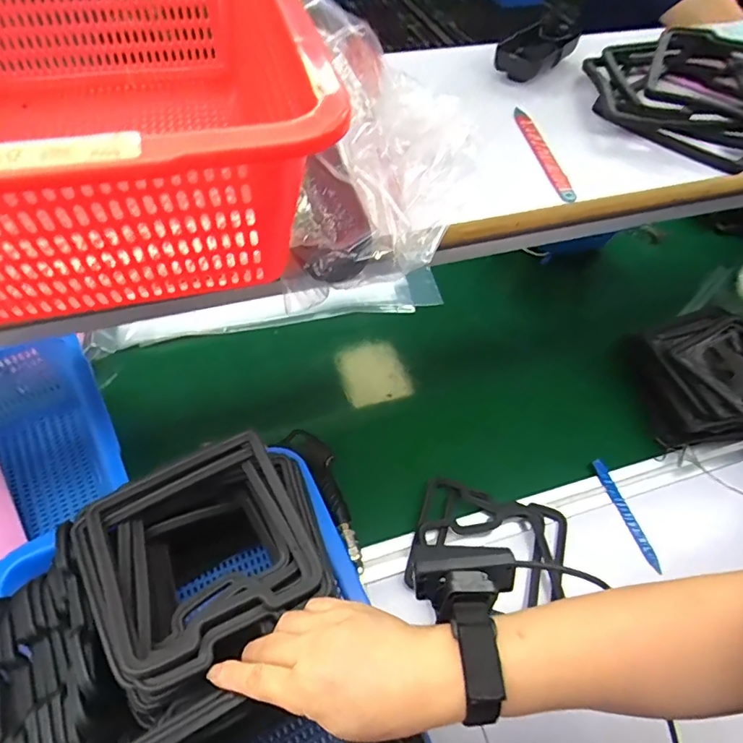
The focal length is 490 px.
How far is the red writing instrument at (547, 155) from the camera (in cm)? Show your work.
Edge pixels: (515, 108), (572, 203)
Real size ≈ 9.6 cm
Size in pixels = √((572 - 515)² + (203 - 108)²) = 111 px
Depth = focal length × real size / size in pixels = 490 × 9.6 / 111 = 42.4 cm
